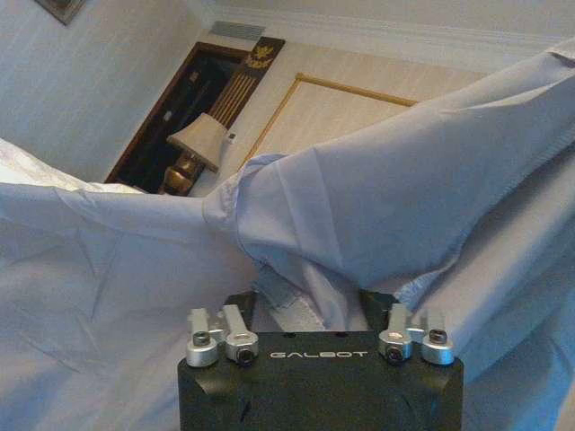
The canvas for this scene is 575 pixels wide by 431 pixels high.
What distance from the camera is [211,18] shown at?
11.910 feet

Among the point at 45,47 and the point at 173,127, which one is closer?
the point at 45,47

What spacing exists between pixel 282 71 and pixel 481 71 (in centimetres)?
147.2

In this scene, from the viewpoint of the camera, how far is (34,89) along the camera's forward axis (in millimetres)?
2853

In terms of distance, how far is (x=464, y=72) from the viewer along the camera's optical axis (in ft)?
6.983

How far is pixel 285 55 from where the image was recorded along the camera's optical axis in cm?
293.1

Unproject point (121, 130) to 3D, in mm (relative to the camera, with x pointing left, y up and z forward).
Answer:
(1657, 887, 3487)

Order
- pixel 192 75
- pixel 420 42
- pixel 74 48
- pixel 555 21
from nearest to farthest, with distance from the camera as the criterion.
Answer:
pixel 555 21 → pixel 420 42 → pixel 74 48 → pixel 192 75

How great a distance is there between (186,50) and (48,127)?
1516 mm

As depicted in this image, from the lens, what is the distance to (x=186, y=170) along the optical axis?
8.680 feet

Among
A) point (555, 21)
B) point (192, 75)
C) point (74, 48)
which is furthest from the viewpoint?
point (192, 75)

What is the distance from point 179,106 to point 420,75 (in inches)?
96.16

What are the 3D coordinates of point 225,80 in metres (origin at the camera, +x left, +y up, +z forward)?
(0.635, 1.407, 3.550)

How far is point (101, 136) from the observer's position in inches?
132.70

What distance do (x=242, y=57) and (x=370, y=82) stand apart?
4.442 ft

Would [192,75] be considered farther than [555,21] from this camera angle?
Yes

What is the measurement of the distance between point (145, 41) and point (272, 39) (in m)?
1.243

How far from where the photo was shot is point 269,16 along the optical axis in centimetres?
316.1

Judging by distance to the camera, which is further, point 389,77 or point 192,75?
point 192,75

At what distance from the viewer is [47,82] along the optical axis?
2892mm

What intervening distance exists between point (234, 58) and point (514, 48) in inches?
88.72

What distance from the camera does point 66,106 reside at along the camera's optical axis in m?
3.056

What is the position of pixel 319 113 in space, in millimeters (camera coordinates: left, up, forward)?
(-217, 764, 2536)
